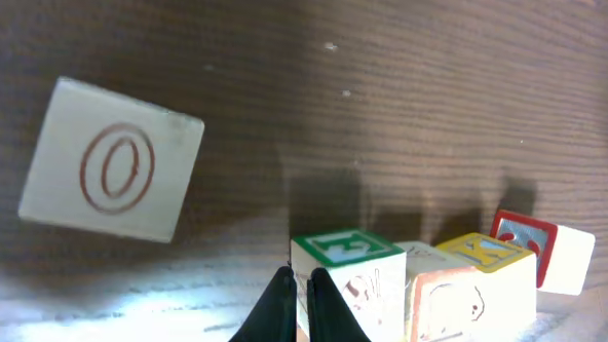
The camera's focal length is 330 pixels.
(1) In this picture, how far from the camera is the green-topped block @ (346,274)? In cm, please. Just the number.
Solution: 10.0
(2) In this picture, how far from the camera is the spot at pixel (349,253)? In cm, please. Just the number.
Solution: 10.9
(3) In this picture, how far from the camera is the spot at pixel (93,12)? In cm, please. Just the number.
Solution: 9.0
